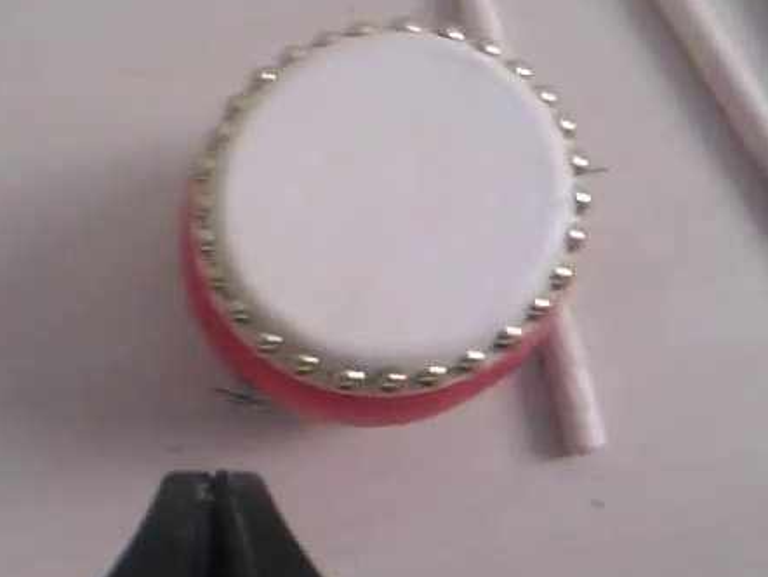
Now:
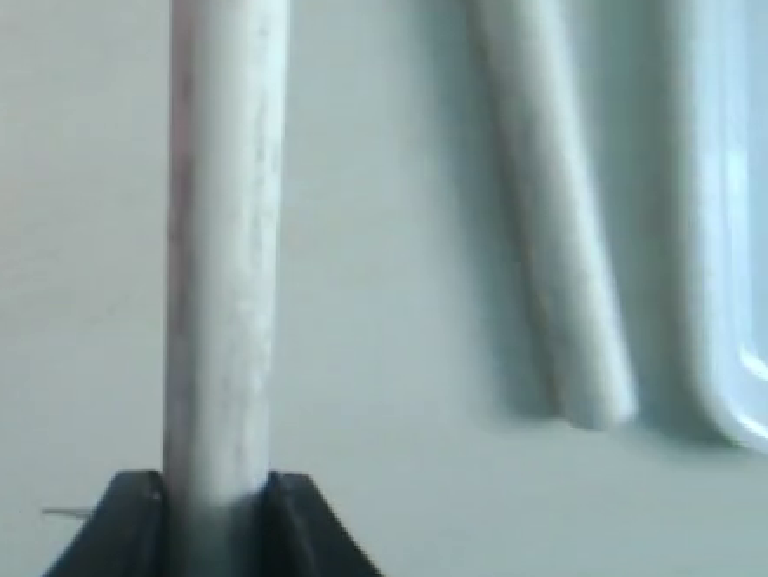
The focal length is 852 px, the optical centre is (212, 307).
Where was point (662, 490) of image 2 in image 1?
out of view
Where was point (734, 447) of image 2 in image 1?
out of view
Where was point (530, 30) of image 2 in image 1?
out of view
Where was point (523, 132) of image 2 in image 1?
out of view
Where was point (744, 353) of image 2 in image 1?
out of view
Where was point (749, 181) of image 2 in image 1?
out of view
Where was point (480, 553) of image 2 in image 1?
out of view
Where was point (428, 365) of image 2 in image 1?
out of view
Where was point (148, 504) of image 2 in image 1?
on the gripper
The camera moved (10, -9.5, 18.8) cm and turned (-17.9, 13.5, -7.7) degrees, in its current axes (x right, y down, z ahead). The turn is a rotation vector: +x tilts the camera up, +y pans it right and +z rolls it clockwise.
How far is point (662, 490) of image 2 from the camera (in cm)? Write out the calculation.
Same point in image 1: out of view, so can't triangulate
Depth ≈ 20.5 cm
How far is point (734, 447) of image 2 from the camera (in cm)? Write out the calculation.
Same point in image 1: out of view, so can't triangulate
Depth ≈ 20.5 cm
